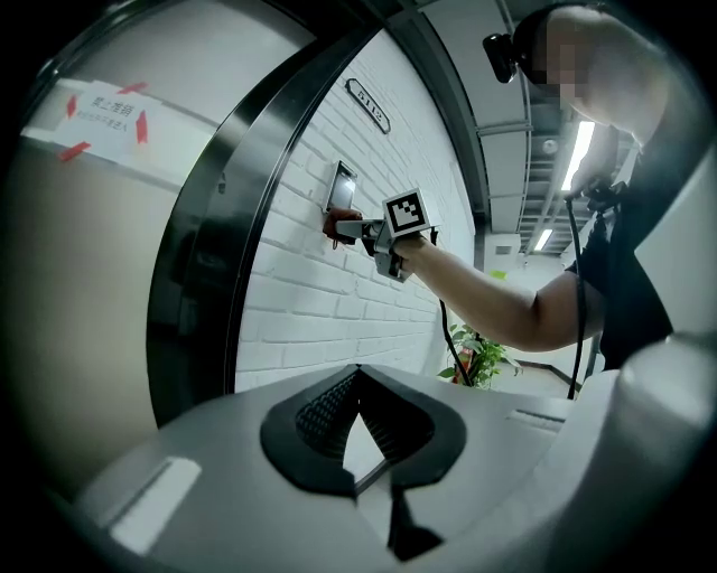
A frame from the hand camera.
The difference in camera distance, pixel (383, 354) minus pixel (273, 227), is 36 centimeters.
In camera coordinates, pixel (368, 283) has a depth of 55 centimeters.
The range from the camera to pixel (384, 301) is 64 centimeters.
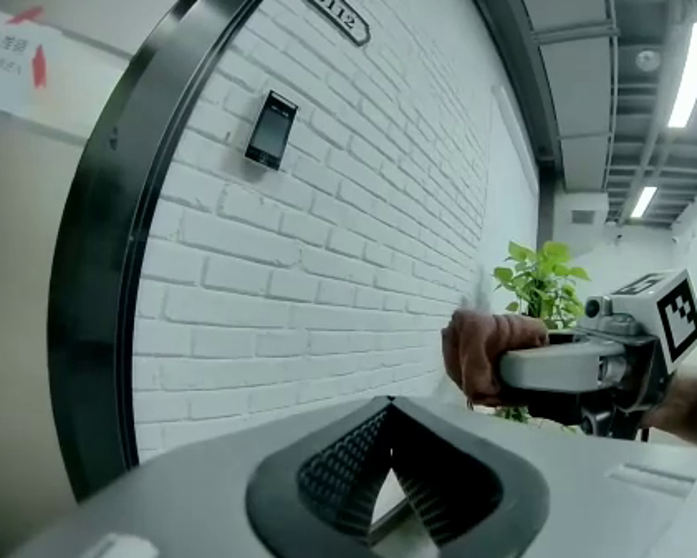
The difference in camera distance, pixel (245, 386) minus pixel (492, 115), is -83 centimeters.
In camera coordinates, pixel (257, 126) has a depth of 43 centimeters.
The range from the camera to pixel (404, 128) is 75 centimeters.
